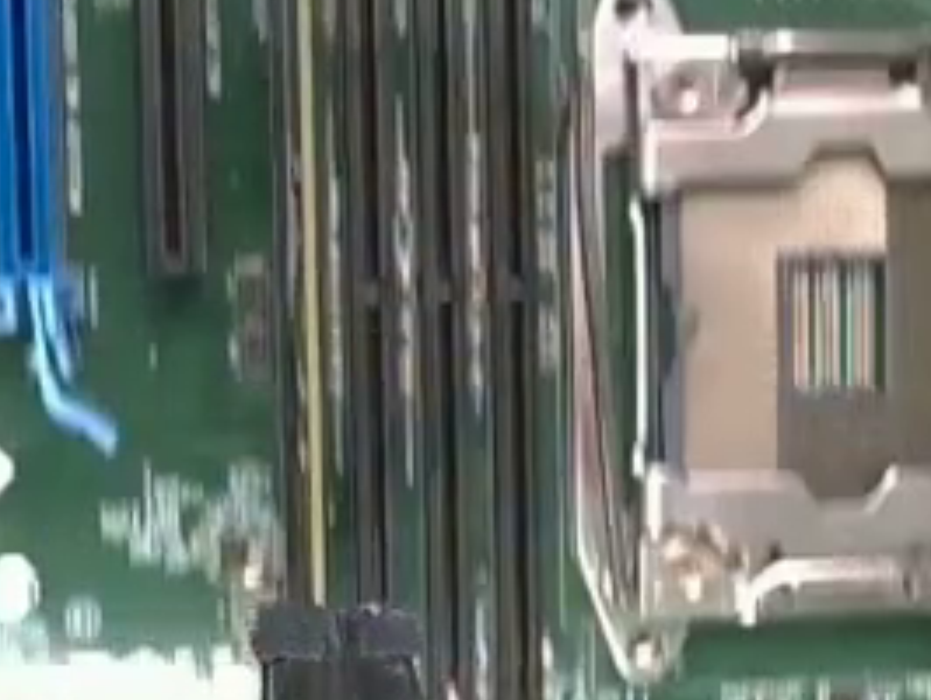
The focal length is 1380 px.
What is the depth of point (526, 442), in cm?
20.0
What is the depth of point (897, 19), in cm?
20.0
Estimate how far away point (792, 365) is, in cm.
19.9
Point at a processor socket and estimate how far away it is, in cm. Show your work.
Position in the image: (859, 201)
Endpoints: (826, 34), (831, 612)
Apparent span = sqrt((831 - 826)**2 + (612 - 34)**2) = 578 px
True span ~ 8.3 cm
Depth = focal length * true span / apparent span = 1380 * 8.3 / 578 = 19.8 cm
